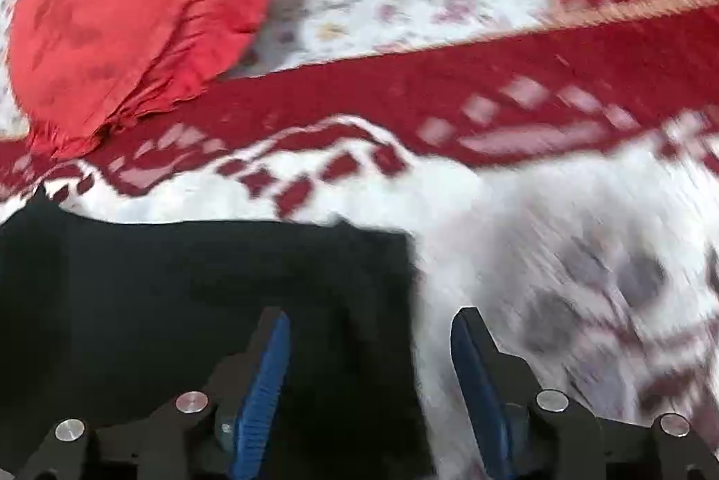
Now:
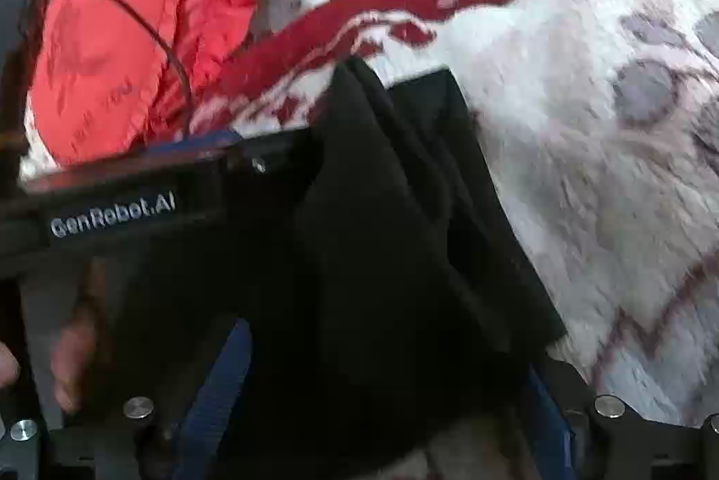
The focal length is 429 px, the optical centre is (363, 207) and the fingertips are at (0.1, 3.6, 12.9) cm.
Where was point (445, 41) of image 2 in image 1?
[415, 182]
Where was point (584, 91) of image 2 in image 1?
[506, 303]
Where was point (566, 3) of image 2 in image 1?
[525, 209]
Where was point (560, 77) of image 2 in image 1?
[493, 279]
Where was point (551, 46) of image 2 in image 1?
[498, 245]
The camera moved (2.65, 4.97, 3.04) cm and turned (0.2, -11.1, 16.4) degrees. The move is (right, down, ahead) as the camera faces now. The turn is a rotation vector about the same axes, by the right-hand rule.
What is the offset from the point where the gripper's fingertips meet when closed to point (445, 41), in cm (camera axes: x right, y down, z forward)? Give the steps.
In image 1: (415, 182)
Lens distortion: too large to triangulate
Depth ≈ 15.6 cm
Right of the camera ≈ 3.2 cm
Down from the camera ≈ -6.5 cm
Offset = (right, down, depth) − fingertips = (3.2, -6.5, 15.6) − (0.1, 3.6, 12.9) = (3.1, -10.1, 2.7) cm
If I closed now, would that point be between the fingertips? no
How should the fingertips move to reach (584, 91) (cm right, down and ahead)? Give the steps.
In image 1: (506, 303)
Lens distortion: too large to triangulate
Depth ≈ 11.3 cm
Right of the camera ≈ 6.7 cm
Down from the camera ≈ -3.5 cm
Offset = (right, down, depth) − fingertips = (6.7, -3.5, 11.3) − (0.1, 3.6, 12.9) = (6.6, -7.1, -1.6) cm
If I closed now, would that point be between the fingertips? no
